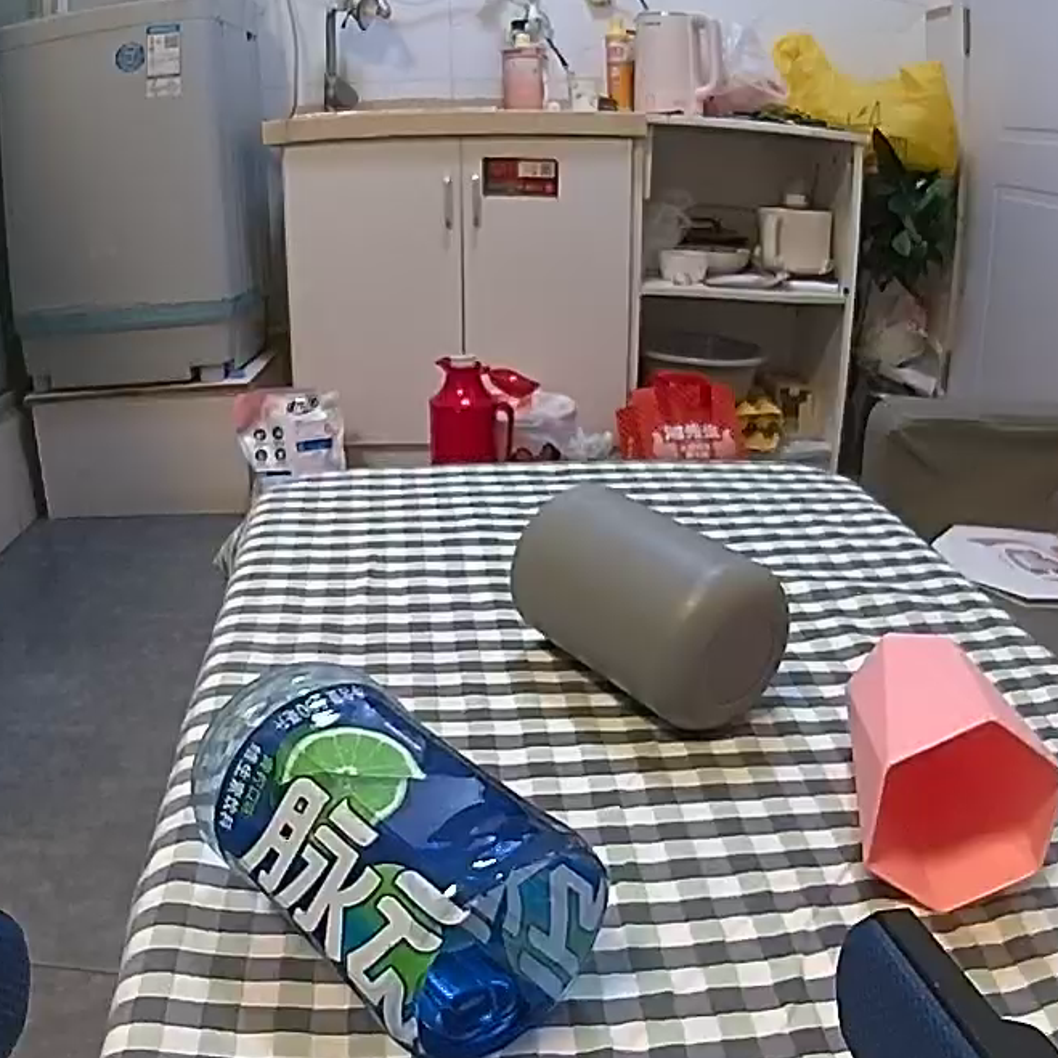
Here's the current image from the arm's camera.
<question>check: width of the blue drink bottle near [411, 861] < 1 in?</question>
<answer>no</answer>
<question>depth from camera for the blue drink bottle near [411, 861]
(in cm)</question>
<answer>22.0 cm</answer>
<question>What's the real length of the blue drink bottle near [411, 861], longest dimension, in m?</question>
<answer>0.125 m</answer>
